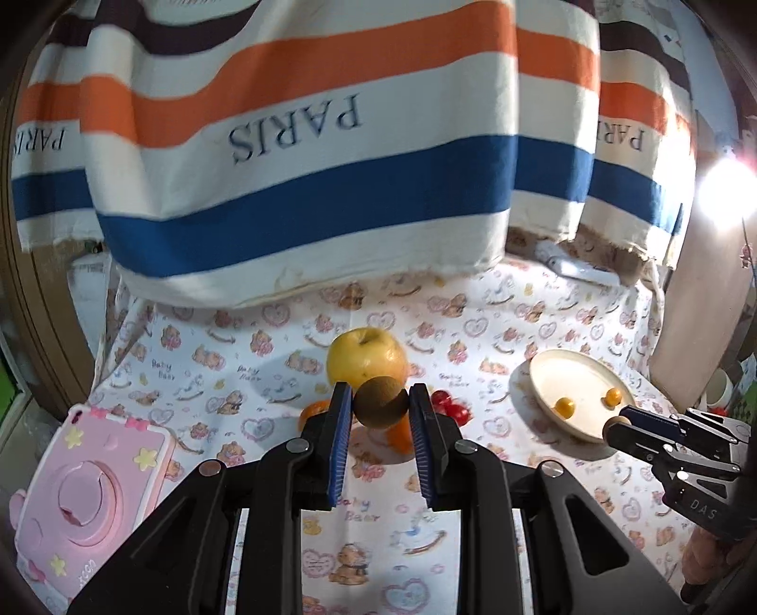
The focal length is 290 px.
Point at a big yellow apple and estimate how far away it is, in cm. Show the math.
Position in the image: (364, 353)
Edge pixels: (326, 363), (405, 353)
Span in pixels = √((405 − 326)² + (363 − 353)²) = 80 px
Physical span ≈ 8.2 cm
Depth = focal length × physical span ÷ span in pixels = 290 × 8.2 ÷ 80 = 29.7 cm
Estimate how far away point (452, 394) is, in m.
0.340
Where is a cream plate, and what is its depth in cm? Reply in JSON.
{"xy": [571, 374], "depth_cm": 37.4}
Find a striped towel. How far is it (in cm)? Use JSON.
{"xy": [245, 152], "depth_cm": 21.0}
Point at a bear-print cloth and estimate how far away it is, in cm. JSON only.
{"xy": [230, 381], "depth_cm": 32.1}
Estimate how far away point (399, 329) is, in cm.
37.4
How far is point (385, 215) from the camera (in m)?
0.246
